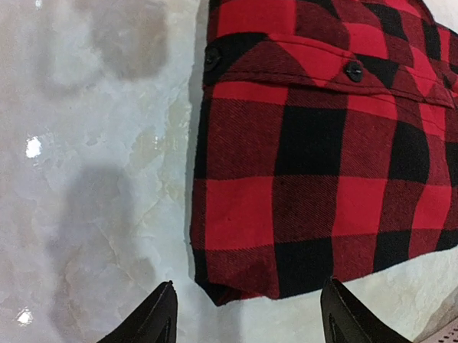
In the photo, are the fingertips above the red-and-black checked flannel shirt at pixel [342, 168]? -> No.
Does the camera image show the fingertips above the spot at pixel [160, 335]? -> Yes.
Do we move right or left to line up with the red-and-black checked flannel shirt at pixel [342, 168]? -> Right.
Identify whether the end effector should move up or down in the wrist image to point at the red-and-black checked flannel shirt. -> Up.
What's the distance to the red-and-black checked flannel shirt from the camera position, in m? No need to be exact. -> 0.15 m.
